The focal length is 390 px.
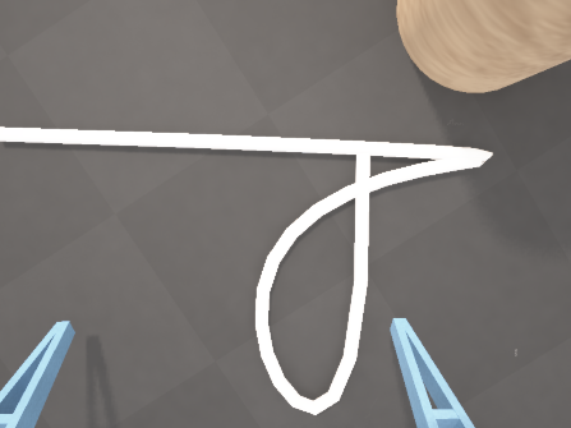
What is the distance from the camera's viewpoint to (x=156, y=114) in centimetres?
12.3

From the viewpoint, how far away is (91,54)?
0.121 m

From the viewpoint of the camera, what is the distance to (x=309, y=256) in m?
0.129

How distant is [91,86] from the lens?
121 millimetres

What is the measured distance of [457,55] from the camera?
10.8 cm

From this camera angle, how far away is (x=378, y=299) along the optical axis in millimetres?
131

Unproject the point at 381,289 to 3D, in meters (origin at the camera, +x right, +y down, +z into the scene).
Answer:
(0.031, 0.025, 0.131)

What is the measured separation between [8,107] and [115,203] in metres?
0.044

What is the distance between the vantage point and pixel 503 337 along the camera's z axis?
0.441 feet

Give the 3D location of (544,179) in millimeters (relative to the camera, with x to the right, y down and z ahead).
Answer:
(84, -11, 132)

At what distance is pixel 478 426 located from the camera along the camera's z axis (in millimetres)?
136

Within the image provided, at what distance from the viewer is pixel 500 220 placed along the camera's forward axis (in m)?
0.132

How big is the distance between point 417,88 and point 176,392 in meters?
0.126

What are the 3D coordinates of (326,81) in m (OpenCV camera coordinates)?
(0.013, -0.042, 0.126)

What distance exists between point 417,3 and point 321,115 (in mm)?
40

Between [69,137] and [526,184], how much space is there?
0.146 metres
